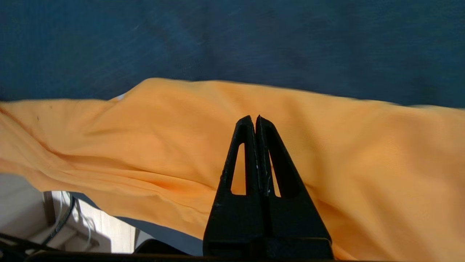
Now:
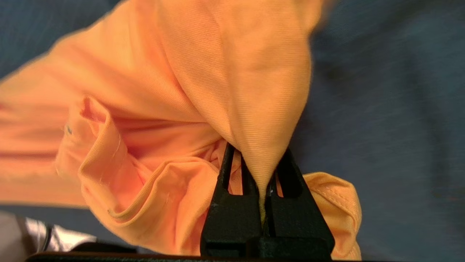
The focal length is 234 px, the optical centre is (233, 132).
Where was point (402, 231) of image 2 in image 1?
out of view
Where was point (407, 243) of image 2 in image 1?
out of view
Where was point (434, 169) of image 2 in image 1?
out of view
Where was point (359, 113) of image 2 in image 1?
out of view
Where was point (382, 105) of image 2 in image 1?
out of view
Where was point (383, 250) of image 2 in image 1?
out of view
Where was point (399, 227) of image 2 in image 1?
out of view
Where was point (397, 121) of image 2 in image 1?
out of view
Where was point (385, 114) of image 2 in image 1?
out of view
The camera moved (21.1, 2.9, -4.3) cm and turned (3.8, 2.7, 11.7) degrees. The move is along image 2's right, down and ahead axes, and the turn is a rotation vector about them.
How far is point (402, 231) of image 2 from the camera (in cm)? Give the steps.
Match in image 1: out of view, so can't triangulate
Depth ≈ 13.7 cm
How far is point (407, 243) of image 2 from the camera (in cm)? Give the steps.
Match in image 1: out of view, so can't triangulate
Depth ≈ 13.9 cm
